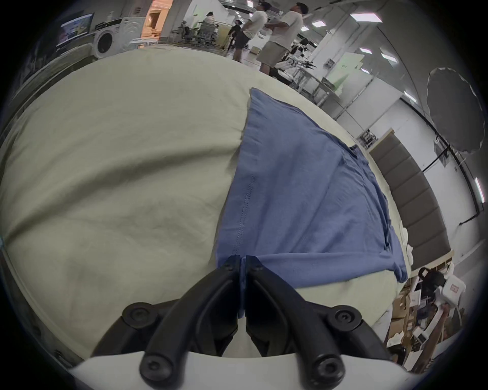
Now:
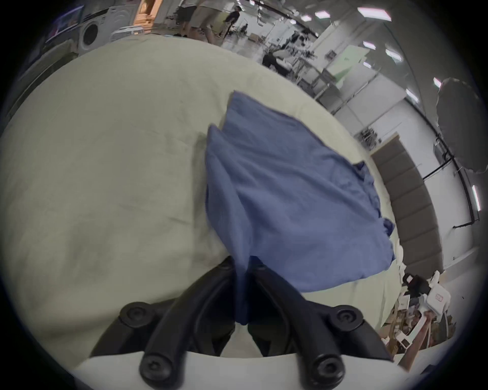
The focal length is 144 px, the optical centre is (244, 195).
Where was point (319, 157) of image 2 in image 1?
[313, 128]
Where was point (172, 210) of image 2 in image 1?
[232, 123]
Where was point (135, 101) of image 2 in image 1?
[194, 83]
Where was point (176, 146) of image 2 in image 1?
[228, 104]
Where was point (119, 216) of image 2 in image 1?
[202, 119]
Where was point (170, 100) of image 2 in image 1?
[216, 86]
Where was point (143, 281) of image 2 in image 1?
[216, 143]
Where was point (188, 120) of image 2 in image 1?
[230, 96]
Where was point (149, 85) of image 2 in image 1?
[198, 77]
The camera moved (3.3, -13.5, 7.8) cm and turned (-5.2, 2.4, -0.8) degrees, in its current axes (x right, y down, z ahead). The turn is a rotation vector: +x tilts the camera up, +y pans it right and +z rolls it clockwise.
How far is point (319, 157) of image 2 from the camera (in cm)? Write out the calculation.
Same point in image 1: (313, 128)
Lens distortion: too large to triangulate
Estimated depth ~ 25.1 cm
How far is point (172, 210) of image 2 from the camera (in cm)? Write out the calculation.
Same point in image 1: (232, 123)
Lens distortion: too large to triangulate
Estimated depth ~ 10.5 cm
